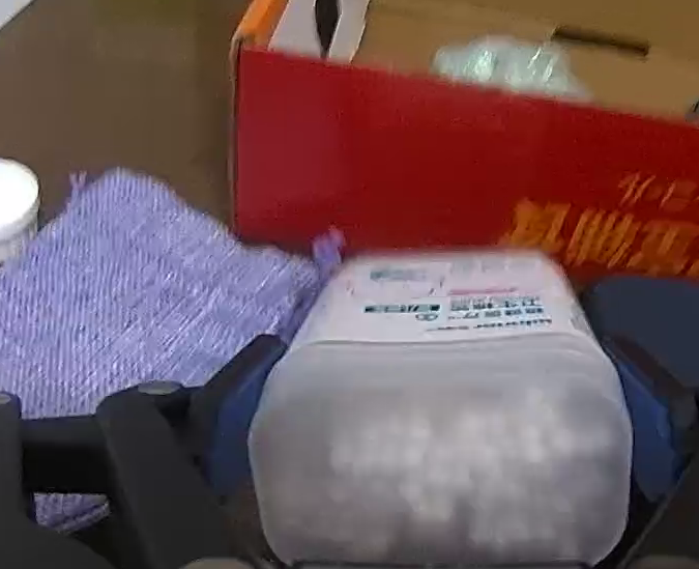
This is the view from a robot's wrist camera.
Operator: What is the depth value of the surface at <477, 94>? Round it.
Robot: around 0.21 m
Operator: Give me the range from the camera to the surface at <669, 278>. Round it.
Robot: around 0.22 m
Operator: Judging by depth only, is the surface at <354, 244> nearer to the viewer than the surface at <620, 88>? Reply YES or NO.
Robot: YES
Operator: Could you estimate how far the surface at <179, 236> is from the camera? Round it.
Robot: around 0.24 m
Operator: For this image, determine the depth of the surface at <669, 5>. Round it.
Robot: around 0.40 m
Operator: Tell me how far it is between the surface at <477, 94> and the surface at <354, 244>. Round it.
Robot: around 0.07 m
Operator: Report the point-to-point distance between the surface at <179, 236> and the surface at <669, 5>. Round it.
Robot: around 0.32 m
